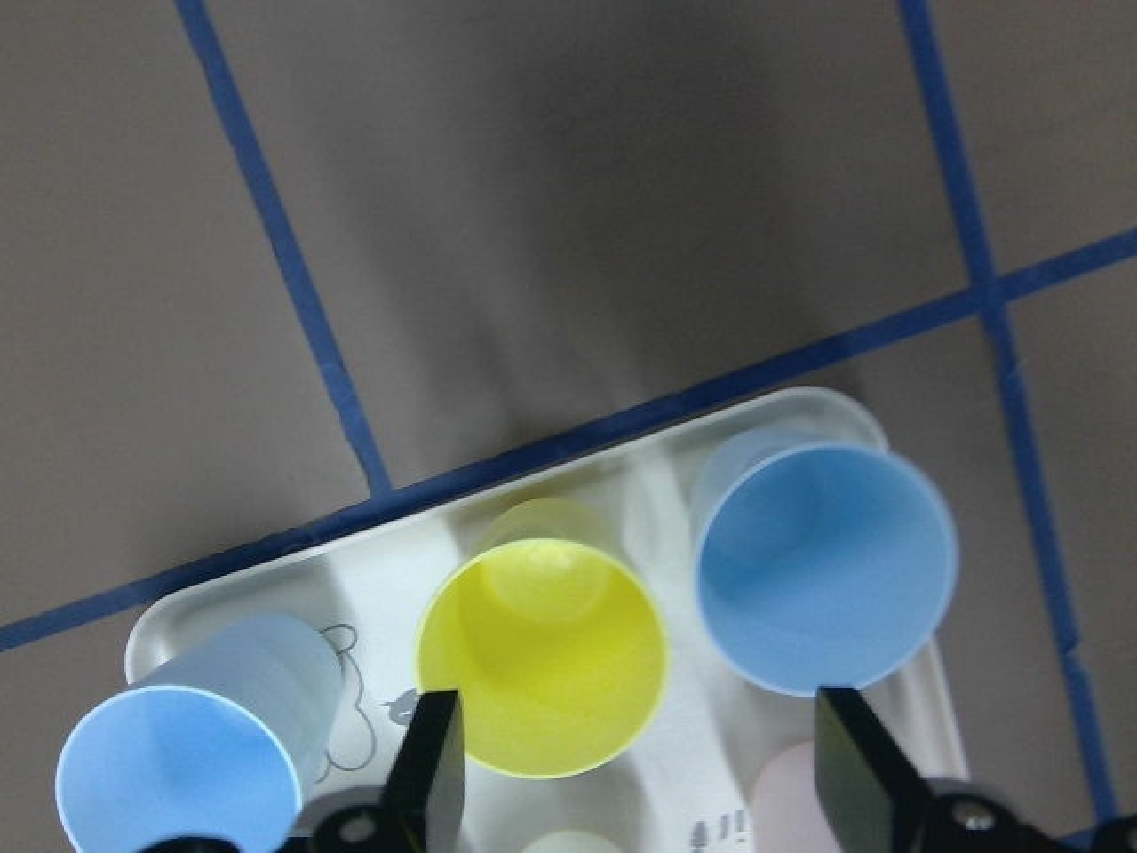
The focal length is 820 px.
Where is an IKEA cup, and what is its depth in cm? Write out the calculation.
Pixel: (826, 558)
Edges: (697, 563), (956, 563)
Span in pixels = 956 - 697 = 259 px
Actual span ≈ 8.8 cm
Distance from the camera = focal length × actual span / span in pixels = 820 × 8.8 / 259 = 27.9 cm
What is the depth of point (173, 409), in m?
0.317
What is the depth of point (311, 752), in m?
0.267
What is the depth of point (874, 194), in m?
0.303
